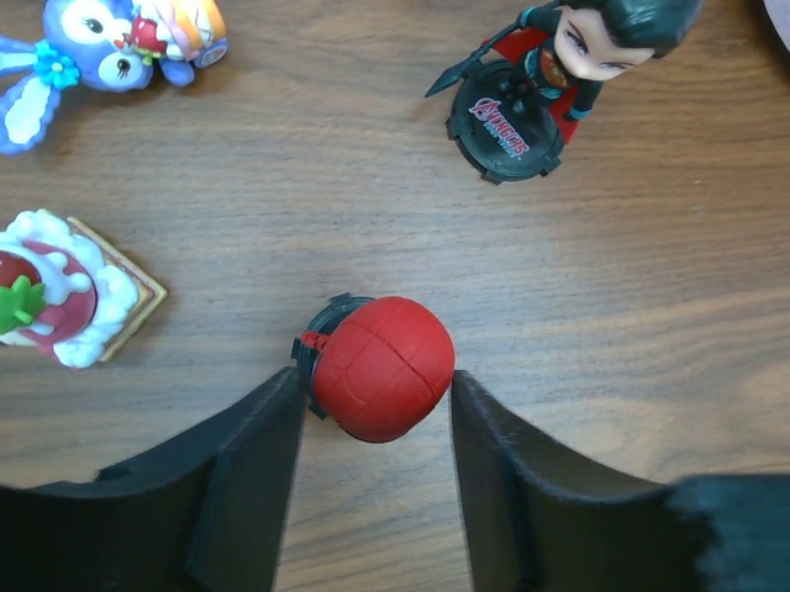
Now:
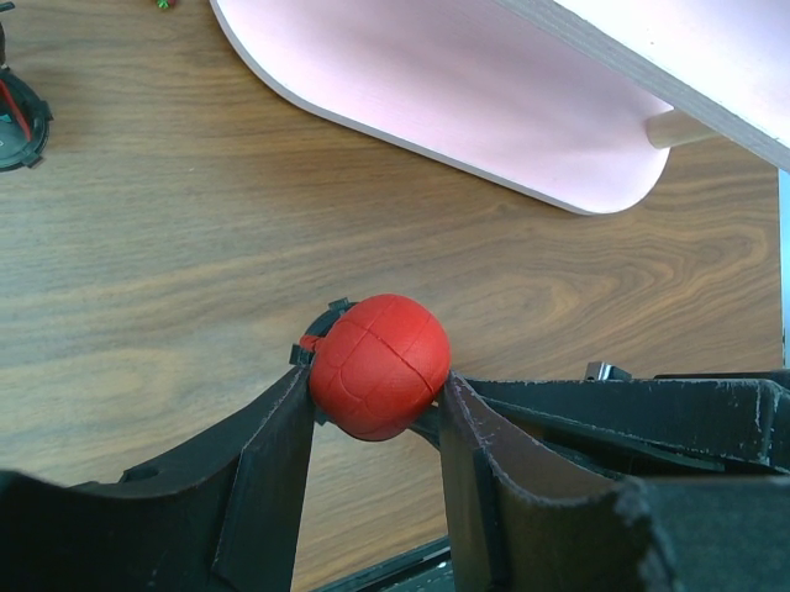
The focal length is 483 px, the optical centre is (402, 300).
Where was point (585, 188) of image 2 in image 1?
out of view
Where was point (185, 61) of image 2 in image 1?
[701, 51]
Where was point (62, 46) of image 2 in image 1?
hidden
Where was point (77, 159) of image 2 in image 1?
[587, 167]
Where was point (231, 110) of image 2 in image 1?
[743, 109]
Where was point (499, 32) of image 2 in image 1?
out of view
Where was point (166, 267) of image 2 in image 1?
[661, 299]
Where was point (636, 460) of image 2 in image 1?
moved
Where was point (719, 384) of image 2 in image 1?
moved
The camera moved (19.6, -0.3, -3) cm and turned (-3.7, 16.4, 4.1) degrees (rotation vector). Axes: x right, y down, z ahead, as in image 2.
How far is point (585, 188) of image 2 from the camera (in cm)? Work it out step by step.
Same point in image 1: out of view, so can't triangulate
Depth by eye ≈ 38.9 cm
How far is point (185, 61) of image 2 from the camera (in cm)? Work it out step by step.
Same point in image 1: (701, 51)
Lens distortion: small
Without the rotation = (701, 51) rotated by (3.7, -16.4, -4.1) degrees = (524, 28)
Shift in x = 524 - 185 = 339 px
Pixels from centre = 524 - 402 = 122 px
Depth = (focal length * move right - pixels from centre * move ahead) / shift = (483 * 19.6 - 122 * (-3)) / 339 = (9466.8 - (-366)) / 339 = 9832.8 / 339 = 29.0 cm
